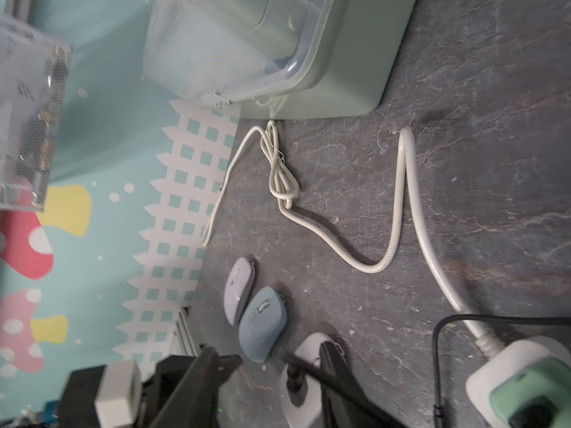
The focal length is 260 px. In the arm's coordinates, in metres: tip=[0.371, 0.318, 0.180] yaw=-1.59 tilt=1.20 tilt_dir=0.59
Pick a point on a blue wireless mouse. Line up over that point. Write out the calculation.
Blue wireless mouse: pixel (262, 322)
Spot straight below the gripper: (466, 358)
Gap right in the picture ≈ -0.214 m
Gap up in the picture ≈ 0.031 m
Picture right, in the arm's axes = (cos(yaw), sin(yaw)) = (cos(-1.59), sin(-1.59)) = (-0.019, -1.000)
Picture up, in the arm's axes = (-sin(yaw), cos(yaw)) = (1.000, -0.019)
Move = gap right · picture right + gap up · picture up = -0.214 · (-0.019, -1.000) + 0.031 · (1.000, -0.019) = (0.035, 0.213) m
Goal = tip + move = (0.371, 0.318) + (0.035, 0.213) = (0.406, 0.531) m
Distance to move = √(0.035² + 0.213²) = 0.216 m
Lined up already (within 0.02 m)? 0.216 ≥ 0.02, so no
